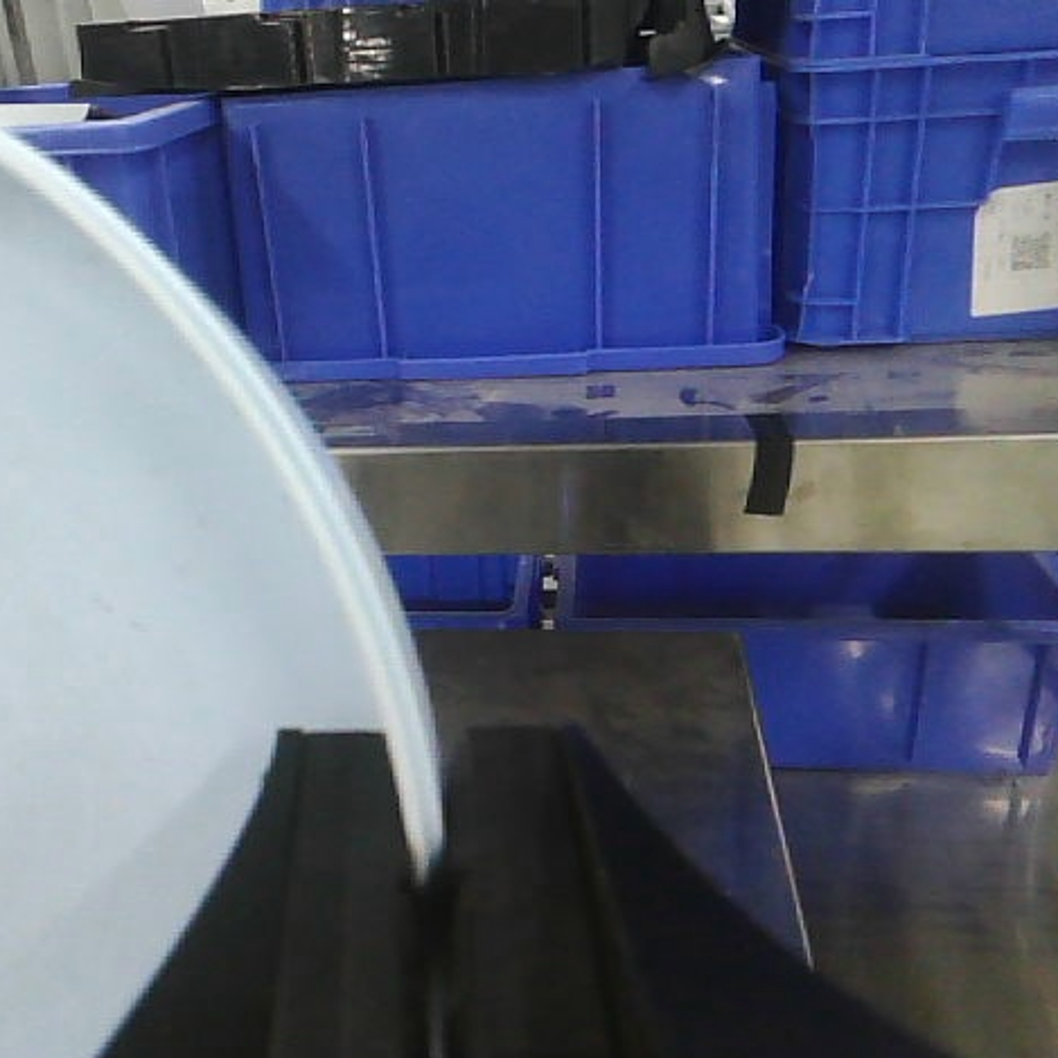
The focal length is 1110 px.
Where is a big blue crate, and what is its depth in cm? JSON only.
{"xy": [562, 224], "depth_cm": 67.1}
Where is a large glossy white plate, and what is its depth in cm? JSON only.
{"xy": [34, 551], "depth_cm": 13.9}
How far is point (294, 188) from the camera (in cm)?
68.6
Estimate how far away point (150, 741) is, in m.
0.140
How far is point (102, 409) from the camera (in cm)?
12.9
